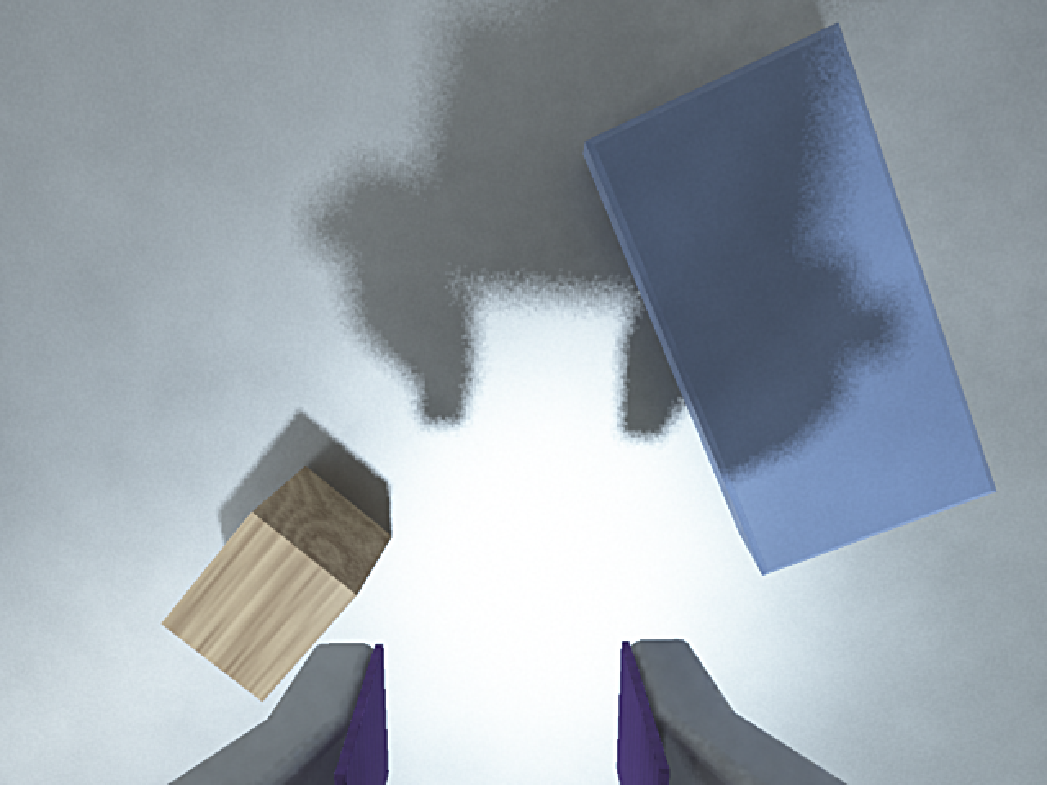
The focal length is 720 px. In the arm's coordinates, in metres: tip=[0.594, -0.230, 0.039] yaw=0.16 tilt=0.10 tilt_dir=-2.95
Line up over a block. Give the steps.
Block: at (278, 583)
Going straight down, the gripper lands at: (530, 522)
Gap right in the image ≈ -0.051 m
Gap up in the image ≈ -0.002 m
Image right, in the arm's axes = (cos(yaw), sin(yaw)) = (cos(0.16), sin(0.16)) = (0.987, 0.159)
Image up, in the arm's axes = (-sin(yaw), cos(yaw)) = (-0.159, 0.987)
Move = gap right × image right + gap up × image up = -0.051 × (0.987, 0.159) + (-0.002) × (-0.159, 0.987) = (-0.050, -0.010) m
Target = tip + move = (0.594, -0.230) + (-0.050, -0.010) = (0.544, -0.240) m
Length of the move = √((-0.050)² + (-0.010)²) = 0.051 m
Already lined up (within 0.02 m)? 0.051 ≥ 0.02, so no
